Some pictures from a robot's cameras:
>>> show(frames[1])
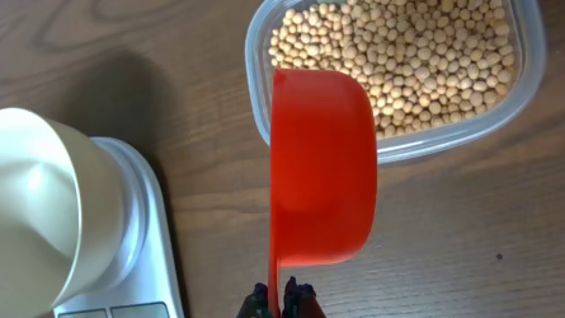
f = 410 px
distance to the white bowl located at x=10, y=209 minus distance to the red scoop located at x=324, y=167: 0.28 meters
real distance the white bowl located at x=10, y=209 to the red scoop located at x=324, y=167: 0.39 meters
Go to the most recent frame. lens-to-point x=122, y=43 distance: 0.41 meters
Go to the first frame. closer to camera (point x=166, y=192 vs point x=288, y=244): point x=288, y=244
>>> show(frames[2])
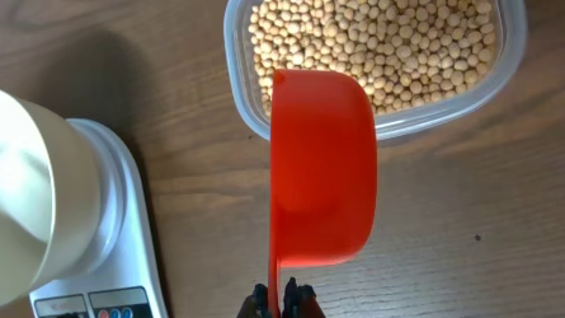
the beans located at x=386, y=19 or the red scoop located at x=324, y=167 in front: the red scoop
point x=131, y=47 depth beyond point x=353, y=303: 0.08 meters
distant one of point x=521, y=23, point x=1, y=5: point x=1, y=5
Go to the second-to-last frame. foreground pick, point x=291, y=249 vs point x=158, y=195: point x=291, y=249
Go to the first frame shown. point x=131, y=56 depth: 0.40 meters
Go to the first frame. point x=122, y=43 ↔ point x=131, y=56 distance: 0.02 meters
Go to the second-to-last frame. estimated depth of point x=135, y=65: 0.40 meters
